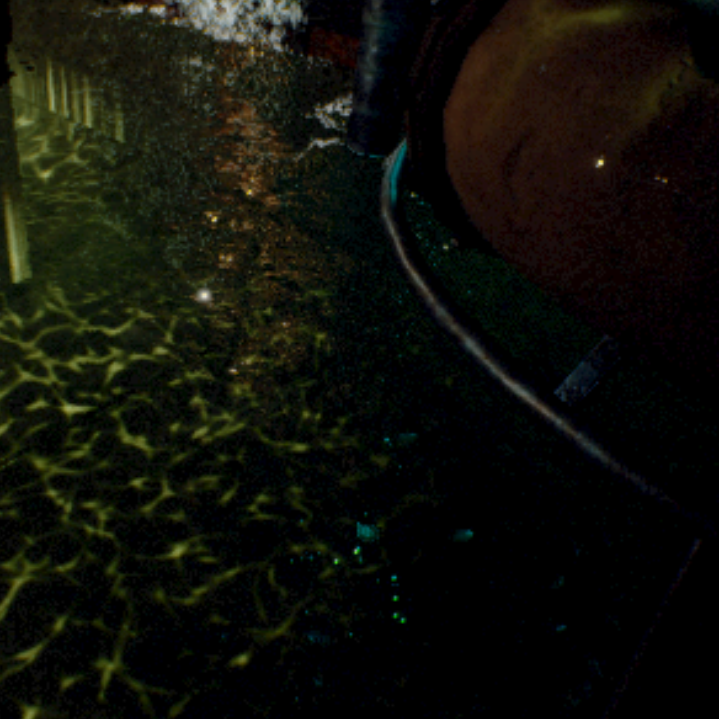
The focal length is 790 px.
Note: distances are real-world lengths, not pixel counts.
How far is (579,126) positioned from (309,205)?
1273 centimetres

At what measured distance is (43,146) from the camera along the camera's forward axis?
17343 millimetres

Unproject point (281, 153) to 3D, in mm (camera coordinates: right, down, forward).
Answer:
(-1444, -3801, 14221)

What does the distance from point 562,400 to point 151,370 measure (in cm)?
1033

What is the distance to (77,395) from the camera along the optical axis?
435 inches

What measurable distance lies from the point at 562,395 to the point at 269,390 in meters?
10.2

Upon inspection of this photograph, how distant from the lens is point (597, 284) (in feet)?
6.52

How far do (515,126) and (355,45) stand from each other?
11168 millimetres

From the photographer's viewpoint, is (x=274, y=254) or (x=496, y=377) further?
(x=274, y=254)

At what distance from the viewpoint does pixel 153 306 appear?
13033 millimetres

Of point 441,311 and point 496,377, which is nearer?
point 496,377

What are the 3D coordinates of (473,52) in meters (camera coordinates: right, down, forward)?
(0.34, -0.92, 2.31)

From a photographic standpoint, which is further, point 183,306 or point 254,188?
point 254,188

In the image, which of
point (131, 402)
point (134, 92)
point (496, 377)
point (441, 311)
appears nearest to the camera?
point (496, 377)

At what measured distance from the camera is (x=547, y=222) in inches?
81.1

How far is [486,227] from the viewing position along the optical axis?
2.45m

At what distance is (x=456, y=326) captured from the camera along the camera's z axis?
238 cm

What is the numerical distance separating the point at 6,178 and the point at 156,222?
15.1ft

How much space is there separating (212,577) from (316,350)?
451 centimetres

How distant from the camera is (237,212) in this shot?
15162 millimetres

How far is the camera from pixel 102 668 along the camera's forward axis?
797cm

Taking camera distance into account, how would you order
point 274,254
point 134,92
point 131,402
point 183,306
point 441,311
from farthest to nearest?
point 134,92
point 274,254
point 183,306
point 131,402
point 441,311

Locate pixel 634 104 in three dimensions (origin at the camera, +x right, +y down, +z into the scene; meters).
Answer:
(0.63, -0.59, 1.82)
